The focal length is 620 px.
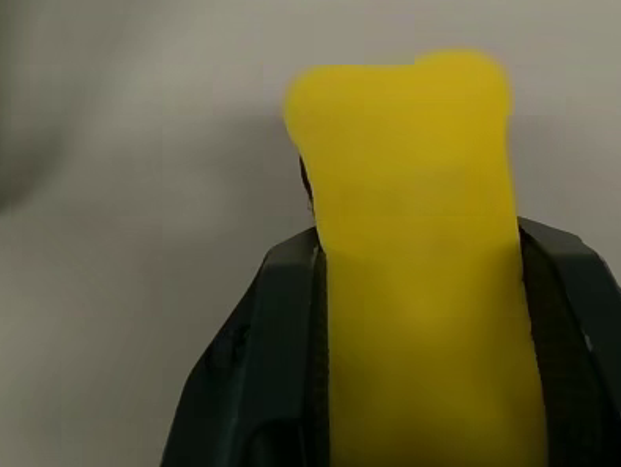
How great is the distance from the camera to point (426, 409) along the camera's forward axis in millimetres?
79

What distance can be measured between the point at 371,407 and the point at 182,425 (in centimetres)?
2.6

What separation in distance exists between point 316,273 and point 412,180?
0.066ft

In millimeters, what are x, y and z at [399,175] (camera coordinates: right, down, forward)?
(13, -8, 88)

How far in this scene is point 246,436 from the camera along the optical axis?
0.061 metres

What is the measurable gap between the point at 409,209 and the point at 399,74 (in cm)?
2.1

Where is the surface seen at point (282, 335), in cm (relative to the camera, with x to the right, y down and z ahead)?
(-0.3, 1.1, 6.8)

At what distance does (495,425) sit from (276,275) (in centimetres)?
3.3

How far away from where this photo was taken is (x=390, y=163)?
0.290 ft

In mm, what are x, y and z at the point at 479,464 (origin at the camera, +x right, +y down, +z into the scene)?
(21, 28, 77)

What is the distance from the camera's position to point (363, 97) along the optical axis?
91 mm

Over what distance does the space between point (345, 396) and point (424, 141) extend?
37mm

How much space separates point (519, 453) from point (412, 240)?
0.097 feet

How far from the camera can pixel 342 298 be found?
84 millimetres

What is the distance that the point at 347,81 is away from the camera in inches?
3.63

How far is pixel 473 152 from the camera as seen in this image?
8.9 cm

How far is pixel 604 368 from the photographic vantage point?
62mm

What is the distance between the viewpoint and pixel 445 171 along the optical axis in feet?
0.288
